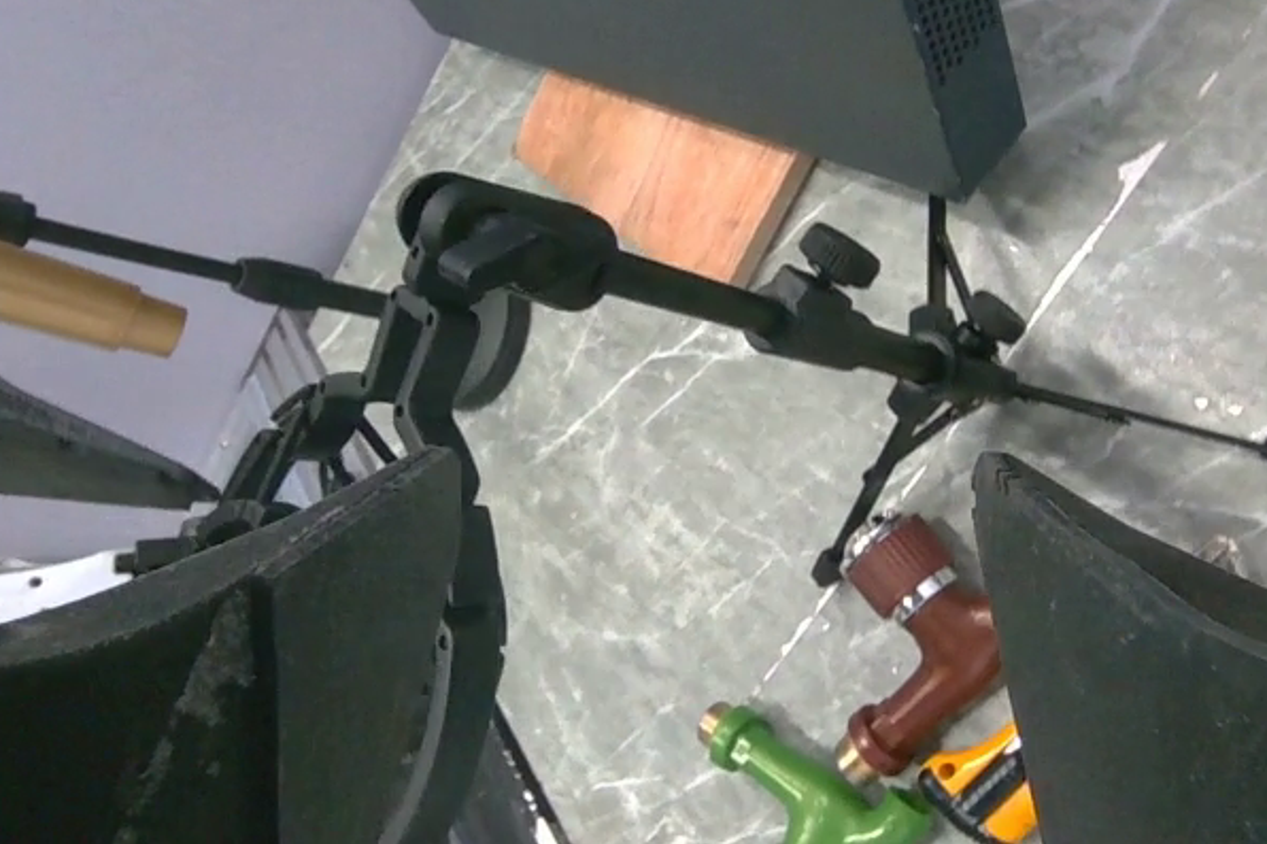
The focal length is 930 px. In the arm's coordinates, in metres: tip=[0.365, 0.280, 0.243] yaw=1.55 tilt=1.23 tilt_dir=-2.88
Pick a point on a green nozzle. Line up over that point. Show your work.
Green nozzle: at (811, 785)
Going straight down, the gripper lands at: (1150, 535)
Error right in the picture ≈ -0.135 m
Error up in the picture ≈ -0.094 m
Picture right, in the arm's axes = (cos(yaw), sin(yaw)) = (cos(1.55), sin(1.55)) = (0.021, 1.000)
Picture up, in the arm's axes = (-sin(yaw), cos(yaw)) = (-1.000, 0.021)
Move = error right * picture right + error up * picture up = -0.135 * (0.021, 1.000) + (-0.094) * (-1.000, 0.021) = (0.091, -0.137) m
Target = tip + move = (0.365, 0.280) + (0.091, -0.137) = (0.456, 0.143) m
Length of the move = sqrt(0.091^2 + (-0.137)^2) = 0.164 m
Lined up already (within 0.02 m)? 0.164 >= 0.02, so no
